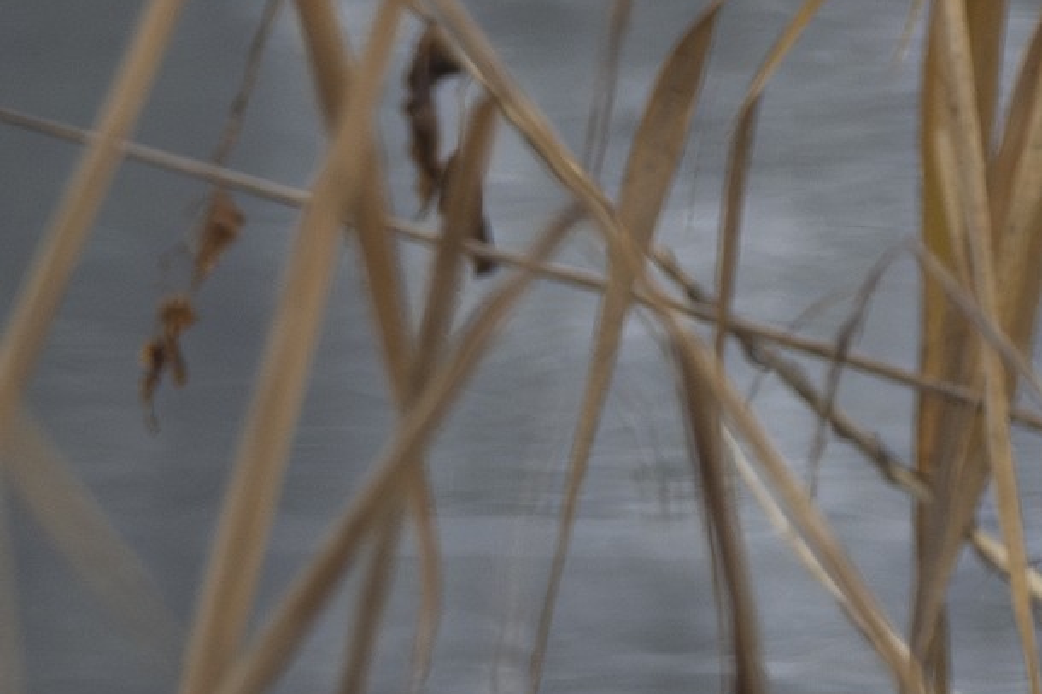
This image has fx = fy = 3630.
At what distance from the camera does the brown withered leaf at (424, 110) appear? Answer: 103.0cm
